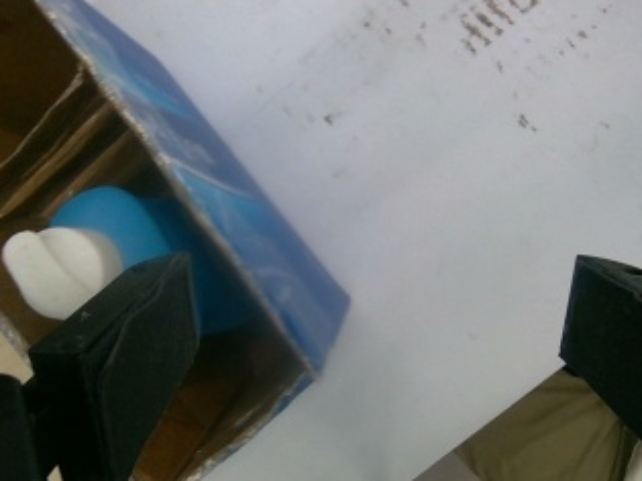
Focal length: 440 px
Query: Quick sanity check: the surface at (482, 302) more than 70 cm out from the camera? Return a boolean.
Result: False
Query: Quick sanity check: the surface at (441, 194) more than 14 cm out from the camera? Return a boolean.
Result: True
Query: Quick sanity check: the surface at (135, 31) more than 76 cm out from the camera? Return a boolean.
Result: False
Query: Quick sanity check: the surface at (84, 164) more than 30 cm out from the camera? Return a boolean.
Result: False
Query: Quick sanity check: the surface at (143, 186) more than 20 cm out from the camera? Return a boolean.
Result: True
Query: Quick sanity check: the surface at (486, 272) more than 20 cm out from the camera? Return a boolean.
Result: True
